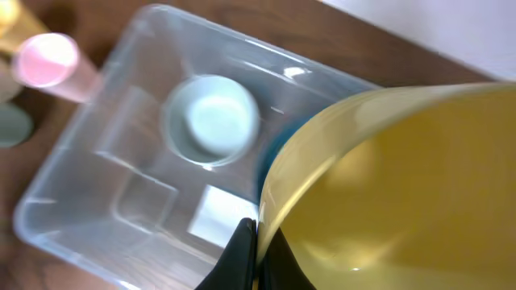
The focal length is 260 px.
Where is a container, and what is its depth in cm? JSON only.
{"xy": [117, 196], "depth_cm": 37.9}
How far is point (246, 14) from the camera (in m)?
0.445
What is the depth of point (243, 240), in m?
0.077
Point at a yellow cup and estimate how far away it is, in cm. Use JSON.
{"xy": [20, 24], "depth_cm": 35.7}
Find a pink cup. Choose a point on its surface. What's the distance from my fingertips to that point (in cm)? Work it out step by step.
Where the fingertips would meet: at (255, 239), depth ≈ 9.5 cm
Pink cup: at (52, 68), depth ≈ 36.3 cm
Ahead = object depth − fingertip depth = 36.3 − 9.5 = 26.8 cm
Right of the fingertips ≈ -28.4 cm
Down from the fingertips ≈ -14.0 cm
Distance = √(ahead² + right² + down²) = √(26.8² + (-28.4)² + (-14.0)²) = 41.5 cm
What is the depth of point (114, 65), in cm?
27.7
